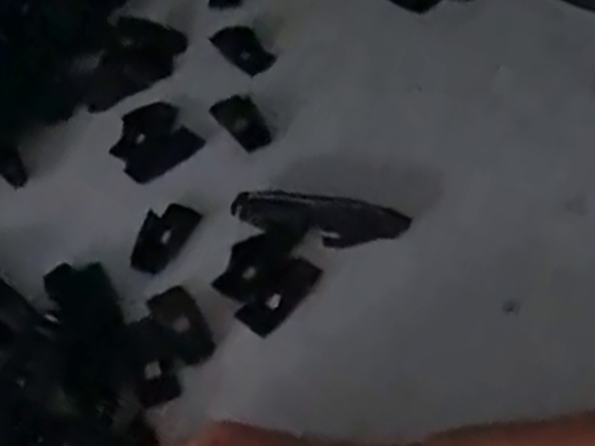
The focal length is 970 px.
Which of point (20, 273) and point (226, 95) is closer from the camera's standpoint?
point (20, 273)

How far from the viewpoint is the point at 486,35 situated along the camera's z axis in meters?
0.537

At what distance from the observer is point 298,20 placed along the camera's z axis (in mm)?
566

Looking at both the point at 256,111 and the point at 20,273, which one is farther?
the point at 256,111

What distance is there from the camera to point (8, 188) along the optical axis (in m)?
0.496

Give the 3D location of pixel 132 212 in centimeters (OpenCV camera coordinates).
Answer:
(-8.1, -0.5, 47.6)

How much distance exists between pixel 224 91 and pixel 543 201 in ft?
0.588

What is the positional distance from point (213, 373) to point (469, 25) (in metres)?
0.250

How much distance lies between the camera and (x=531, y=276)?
0.455 metres

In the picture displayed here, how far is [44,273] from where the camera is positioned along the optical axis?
45.9cm

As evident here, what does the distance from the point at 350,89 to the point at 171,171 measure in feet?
0.360

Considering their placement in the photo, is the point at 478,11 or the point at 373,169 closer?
the point at 373,169

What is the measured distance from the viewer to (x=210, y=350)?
43.1 centimetres

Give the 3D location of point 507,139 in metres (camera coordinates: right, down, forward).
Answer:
(0.107, -0.043, 0.501)

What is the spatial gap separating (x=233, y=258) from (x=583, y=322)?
0.158m

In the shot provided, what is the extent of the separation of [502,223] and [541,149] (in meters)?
0.052

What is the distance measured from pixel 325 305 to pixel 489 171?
11.4 centimetres

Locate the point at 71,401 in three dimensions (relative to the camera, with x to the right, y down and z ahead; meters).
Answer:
(-0.096, 0.076, 0.415)

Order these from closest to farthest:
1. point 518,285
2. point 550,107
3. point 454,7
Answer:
point 518,285 → point 550,107 → point 454,7

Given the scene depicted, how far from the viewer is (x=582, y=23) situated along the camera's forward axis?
0.538 metres

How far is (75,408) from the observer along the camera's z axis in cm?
41.3

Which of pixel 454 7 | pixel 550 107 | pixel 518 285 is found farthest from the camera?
pixel 454 7

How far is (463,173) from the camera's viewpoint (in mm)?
487
